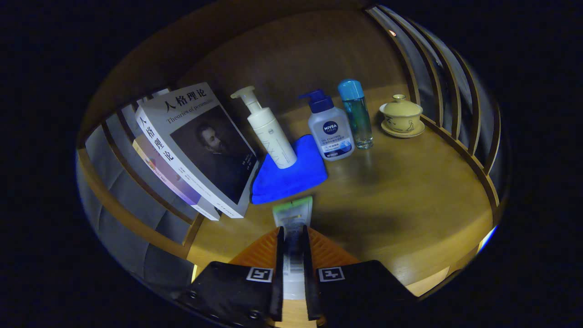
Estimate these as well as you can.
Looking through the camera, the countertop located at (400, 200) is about 15 cm away.
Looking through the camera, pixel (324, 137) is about 22 cm away.
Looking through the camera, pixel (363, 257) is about 12 cm away.
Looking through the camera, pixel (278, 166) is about 27 cm away.
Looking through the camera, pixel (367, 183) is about 19 cm away.
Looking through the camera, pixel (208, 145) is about 21 cm away.
